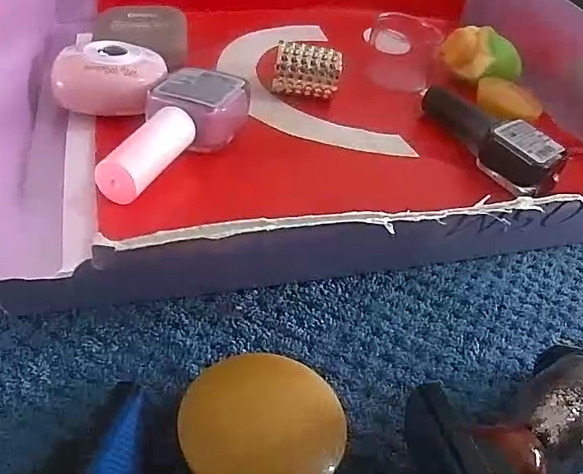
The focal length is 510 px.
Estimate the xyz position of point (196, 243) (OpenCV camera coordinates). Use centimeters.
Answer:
(-2.2, 0.1, 11.8)

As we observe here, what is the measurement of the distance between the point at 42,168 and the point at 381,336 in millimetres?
136

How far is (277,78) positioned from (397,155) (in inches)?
2.56

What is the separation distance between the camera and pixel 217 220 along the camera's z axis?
169 mm

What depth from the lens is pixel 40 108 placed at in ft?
0.671

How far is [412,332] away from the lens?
152mm

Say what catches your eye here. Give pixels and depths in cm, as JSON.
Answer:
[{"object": "grey-brown rounded case", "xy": [139, 30], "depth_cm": 23.1}, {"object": "gold beaded cylinder", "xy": [309, 65], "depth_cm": 22.5}, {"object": "black cap", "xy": [494, 141], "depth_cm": 21.1}, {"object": "pale pink cap", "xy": [173, 123], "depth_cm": 17.6}, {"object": "smooth round orange-yellow stone", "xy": [262, 429], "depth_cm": 10.1}, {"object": "orange disc", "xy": [508, 94], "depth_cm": 24.6}]

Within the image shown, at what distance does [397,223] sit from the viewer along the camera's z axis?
13.4 cm

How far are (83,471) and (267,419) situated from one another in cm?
4.1

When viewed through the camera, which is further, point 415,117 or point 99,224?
point 415,117

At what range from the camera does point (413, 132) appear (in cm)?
23.6

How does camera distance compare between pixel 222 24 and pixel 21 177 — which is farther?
pixel 222 24

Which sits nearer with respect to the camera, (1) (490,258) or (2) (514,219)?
(2) (514,219)

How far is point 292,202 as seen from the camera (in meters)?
0.183

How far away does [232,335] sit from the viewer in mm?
141

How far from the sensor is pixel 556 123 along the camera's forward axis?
277mm

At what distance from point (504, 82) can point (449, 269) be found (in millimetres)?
140

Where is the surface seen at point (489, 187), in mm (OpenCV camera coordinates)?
(87, -22, 213)
